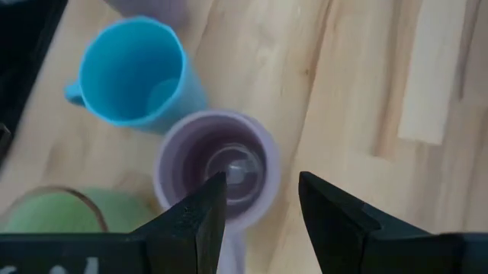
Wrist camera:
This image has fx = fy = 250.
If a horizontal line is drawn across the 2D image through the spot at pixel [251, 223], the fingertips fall above it.
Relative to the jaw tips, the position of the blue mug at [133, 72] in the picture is higher.
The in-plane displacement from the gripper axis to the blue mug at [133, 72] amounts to 11.4 centimeters left and 3.2 centimeters up.
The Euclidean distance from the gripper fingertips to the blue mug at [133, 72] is 18.6 centimeters.
